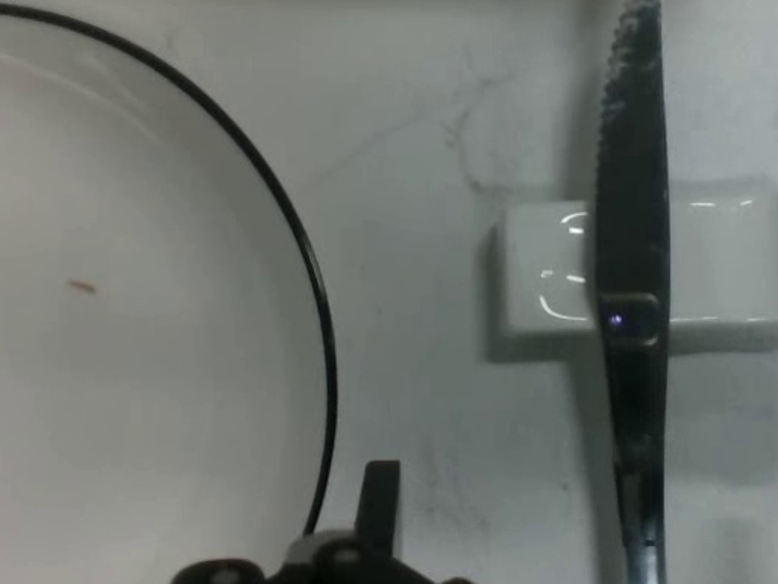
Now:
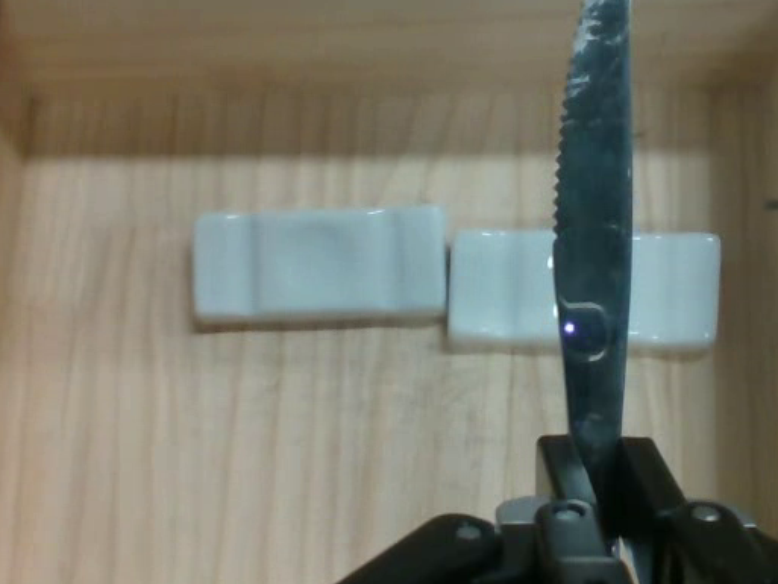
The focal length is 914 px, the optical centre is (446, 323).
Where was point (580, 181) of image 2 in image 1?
moved
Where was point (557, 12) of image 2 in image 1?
out of view
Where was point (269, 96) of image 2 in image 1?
out of view
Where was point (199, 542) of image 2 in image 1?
out of view
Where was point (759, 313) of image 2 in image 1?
out of view
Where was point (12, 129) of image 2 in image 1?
out of view
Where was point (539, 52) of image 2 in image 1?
out of view
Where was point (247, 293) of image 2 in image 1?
out of view
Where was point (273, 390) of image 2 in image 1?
out of view
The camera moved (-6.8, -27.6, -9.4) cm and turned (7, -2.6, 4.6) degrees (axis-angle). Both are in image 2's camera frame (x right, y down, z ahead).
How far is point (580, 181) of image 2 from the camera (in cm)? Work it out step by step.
Same point in image 1: it moved, so can't triangulate
Estimated depth ≈ 17.1 cm
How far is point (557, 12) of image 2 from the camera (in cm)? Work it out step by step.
Same point in image 1: out of view, so can't triangulate
Estimated depth ≈ 35.1 cm
